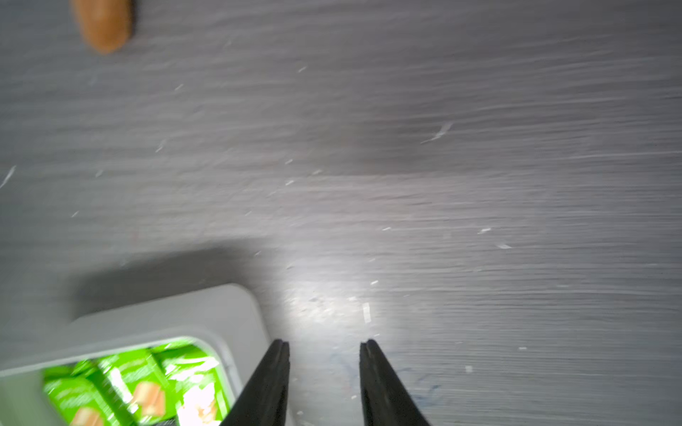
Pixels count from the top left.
Find the depth of the green packets @ (x=136, y=379). Answer: 17.9 cm
Find the depth of the point at (x=323, y=351). Answer: 20.2 cm
Find the depth of the point at (x=474, y=69). Answer: 15.1 cm
Find the depth of the point at (x=553, y=102). Answer: 15.0 cm
Find the depth of the point at (x=590, y=221). Answer: 16.1 cm
Find the depth of the point at (x=232, y=111). Answer: 17.1 cm
Where along the depth axis is the point at (x=478, y=360), counting from the camera? Answer: 19.0 cm
